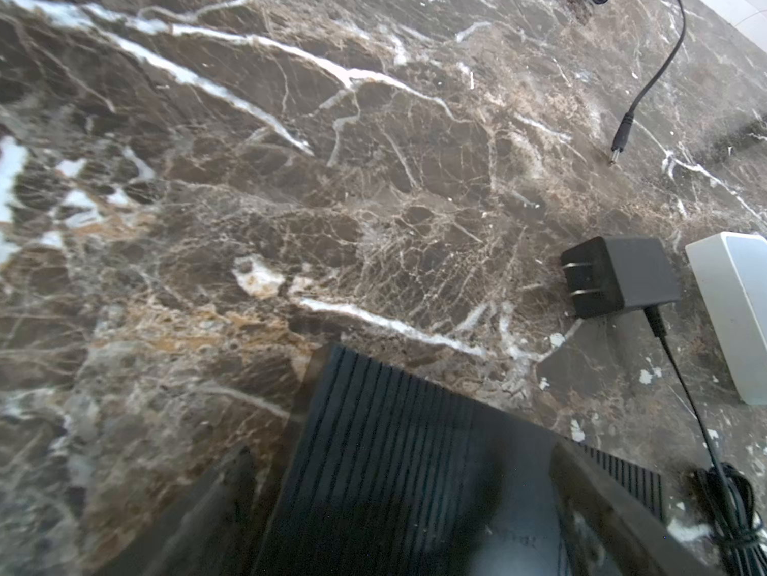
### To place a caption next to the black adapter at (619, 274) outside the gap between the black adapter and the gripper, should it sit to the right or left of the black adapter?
right

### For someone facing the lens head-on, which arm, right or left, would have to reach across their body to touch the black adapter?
right

